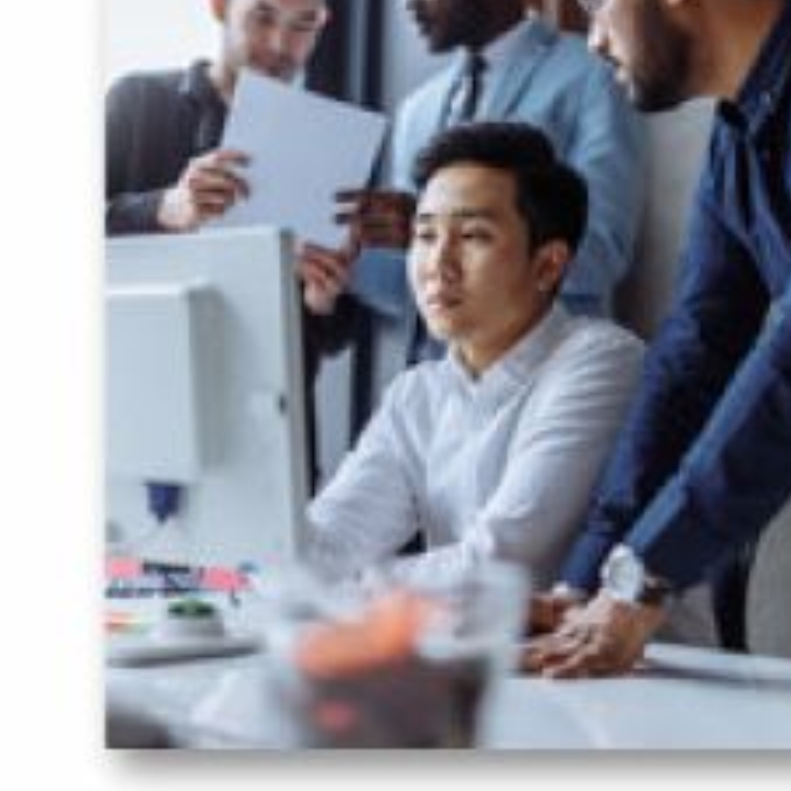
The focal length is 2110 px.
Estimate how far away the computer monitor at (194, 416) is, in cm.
182.5
